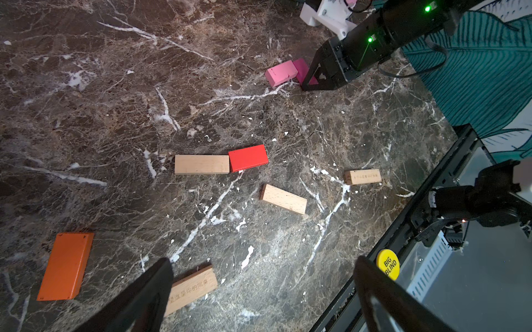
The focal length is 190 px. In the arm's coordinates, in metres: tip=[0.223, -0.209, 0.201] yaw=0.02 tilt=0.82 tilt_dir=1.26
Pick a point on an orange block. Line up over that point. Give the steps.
Orange block: pixel (66, 265)
Going straight down, the gripper lands at: (218, 237)
Error right in the image ≈ -0.159 m
Error up in the image ≈ -0.022 m
Image right, in the arm's axes = (cos(yaw), sin(yaw)) = (cos(0.02), sin(0.02)) = (1.000, 0.020)
Image up, in the arm's axes = (-sin(yaw), cos(yaw)) = (-0.020, 1.000)
Move = error right · image right + error up · image up = -0.159 · (1.000, 0.020) + (-0.022) · (-0.020, 1.000) = (-0.159, -0.025) m
Goal = tip + move = (0.223, -0.209) + (-0.159, -0.025) = (0.064, -0.234) m
Length of the move = √((-0.159)² + (-0.025)²) = 0.161 m
Lined up to begin with (within 0.02 m)? 0.161 ≥ 0.02, so no
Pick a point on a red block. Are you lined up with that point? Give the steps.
Red block: pixel (248, 158)
Going straight down, the gripper lands at: (218, 237)
Error right in the image ≈ 0.037 m
Error up in the image ≈ 0.109 m
Image right, in the arm's axes = (cos(yaw), sin(yaw)) = (cos(0.02), sin(0.02)) = (1.000, 0.020)
Image up, in the arm's axes = (-sin(yaw), cos(yaw)) = (-0.020, 1.000)
Move = error right · image right + error up · image up = 0.037 · (1.000, 0.020) + 0.109 · (-0.020, 1.000) = (0.035, 0.110) m
Goal = tip + move = (0.223, -0.209) + (0.035, 0.110) = (0.258, -0.099) m
Length of the move = √(0.035² + 0.110²) = 0.115 m
Lined up (within 0.02 m)? 0.115 ≥ 0.02, so no
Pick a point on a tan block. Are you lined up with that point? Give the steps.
Tan block: pixel (202, 165)
Going straight down, the gripper lands at: (218, 237)
Error right in the image ≈ -0.030 m
Error up in the image ≈ 0.093 m
Image right, in the arm's axes = (cos(yaw), sin(yaw)) = (cos(0.02), sin(0.02)) = (1.000, 0.020)
Image up, in the arm's axes = (-sin(yaw), cos(yaw)) = (-0.020, 1.000)
Move = error right · image right + error up · image up = -0.030 · (1.000, 0.020) + 0.093 · (-0.020, 1.000) = (-0.032, 0.092) m
Goal = tip + move = (0.223, -0.209) + (-0.032, 0.092) = (0.191, -0.117) m
Length of the move = √((-0.032)² + 0.092²) = 0.097 m
Lined up (within 0.02 m)? 0.097 ≥ 0.02, so no
